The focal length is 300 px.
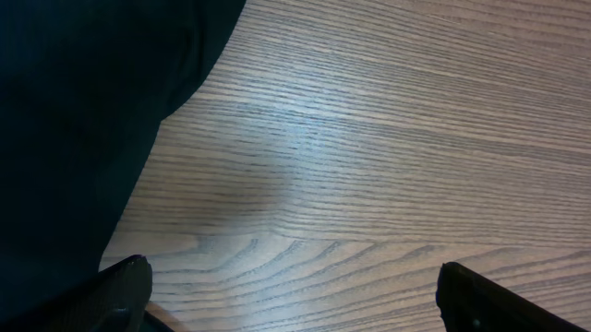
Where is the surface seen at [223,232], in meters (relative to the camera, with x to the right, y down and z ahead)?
(-0.050, 0.045, 0.203)

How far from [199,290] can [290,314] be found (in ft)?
0.23

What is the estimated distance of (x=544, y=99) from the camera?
0.832 feet

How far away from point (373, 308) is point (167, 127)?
0.21m

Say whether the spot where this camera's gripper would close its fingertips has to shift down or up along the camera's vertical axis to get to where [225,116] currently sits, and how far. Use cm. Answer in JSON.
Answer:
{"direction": "up", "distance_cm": 6.6}

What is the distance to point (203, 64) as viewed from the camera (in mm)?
177

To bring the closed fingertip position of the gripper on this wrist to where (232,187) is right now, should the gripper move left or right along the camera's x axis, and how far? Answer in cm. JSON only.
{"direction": "left", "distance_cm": 4.2}

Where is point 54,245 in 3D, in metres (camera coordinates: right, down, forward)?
(-0.138, 0.045, 0.168)

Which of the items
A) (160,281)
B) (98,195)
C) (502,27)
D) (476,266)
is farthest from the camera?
(476,266)

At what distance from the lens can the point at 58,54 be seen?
6.01 inches

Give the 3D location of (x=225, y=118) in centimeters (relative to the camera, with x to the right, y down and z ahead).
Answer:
(-4.5, -3.1, 19.1)

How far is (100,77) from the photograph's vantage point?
0.526ft

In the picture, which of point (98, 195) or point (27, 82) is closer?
point (27, 82)

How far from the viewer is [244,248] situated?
8.23 inches

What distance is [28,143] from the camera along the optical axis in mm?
156

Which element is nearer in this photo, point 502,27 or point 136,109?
point 136,109

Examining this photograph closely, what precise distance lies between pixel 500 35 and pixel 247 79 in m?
0.20

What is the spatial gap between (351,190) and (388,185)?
1.21 inches

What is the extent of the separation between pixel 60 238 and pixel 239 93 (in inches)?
5.25

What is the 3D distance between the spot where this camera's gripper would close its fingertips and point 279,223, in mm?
118

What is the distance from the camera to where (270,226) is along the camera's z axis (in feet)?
0.69

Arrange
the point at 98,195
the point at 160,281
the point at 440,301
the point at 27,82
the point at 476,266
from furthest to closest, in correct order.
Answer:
1. the point at 476,266
2. the point at 160,281
3. the point at 98,195
4. the point at 27,82
5. the point at 440,301

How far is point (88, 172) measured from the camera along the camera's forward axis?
16.8 centimetres

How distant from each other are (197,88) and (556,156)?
0.31 metres

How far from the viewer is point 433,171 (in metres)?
0.24

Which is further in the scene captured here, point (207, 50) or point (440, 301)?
point (207, 50)

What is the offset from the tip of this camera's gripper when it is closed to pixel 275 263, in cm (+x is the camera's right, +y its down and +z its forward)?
(-1.4, 3.6, 12.2)
